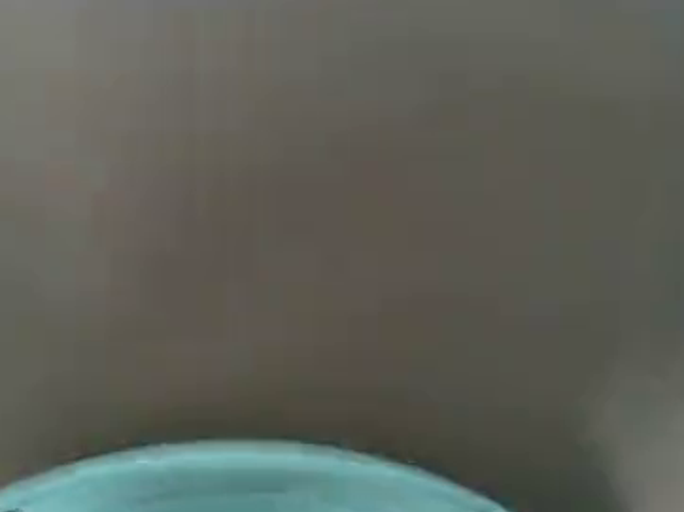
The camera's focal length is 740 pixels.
Input: Can you tell how far point (188,458) is from the camera in mm?
Output: 137 millimeters.
Input: Of point (605,106) and point (91,63), which sits deeper in the scene?
Output: Point (605,106).
Input: camera to point (48,85) distance pls
In mm, please.
Output: 118 millimeters.
Input: Point (310,129) — depth in mm?
Output: 129 millimeters.
